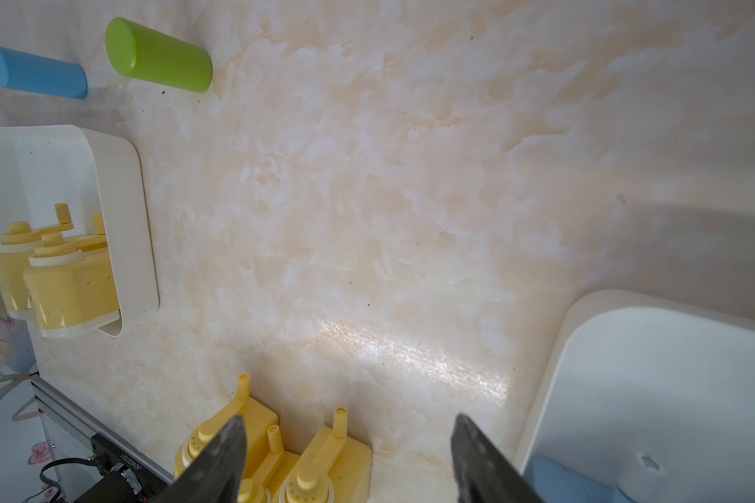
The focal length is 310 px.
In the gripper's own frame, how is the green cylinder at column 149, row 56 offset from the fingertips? left by 12.5 centimeters, up by 11.1 centimeters and forward by 16.0 centimeters
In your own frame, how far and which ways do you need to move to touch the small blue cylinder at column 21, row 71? left by 27.9 centimeters, up by 10.8 centimeters and forward by 23.3 centimeters
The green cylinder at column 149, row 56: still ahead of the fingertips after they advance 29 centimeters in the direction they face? no
